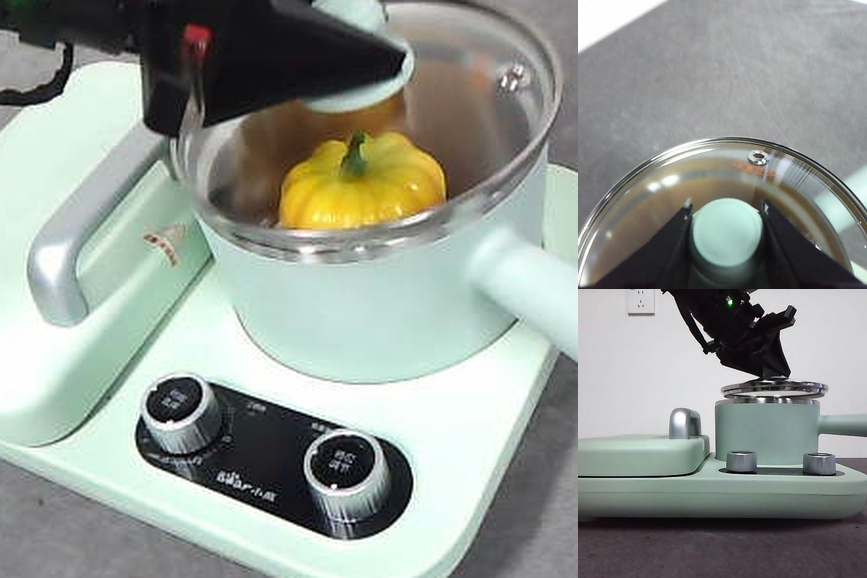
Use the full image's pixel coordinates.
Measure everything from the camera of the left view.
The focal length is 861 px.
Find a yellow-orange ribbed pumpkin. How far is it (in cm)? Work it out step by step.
Location: (361, 182)
Edges: (279, 193), (442, 166)
Apparent size = sqrt((442 - 279)**2 + (193 - 166)**2) = 165 px
Real size ~ 7.7 cm
Distance = focal length * real size / apparent size = 861 * 7.7 / 165 = 40.2 cm
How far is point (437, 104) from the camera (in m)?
0.392
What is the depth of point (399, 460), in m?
0.357
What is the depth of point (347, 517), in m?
0.343
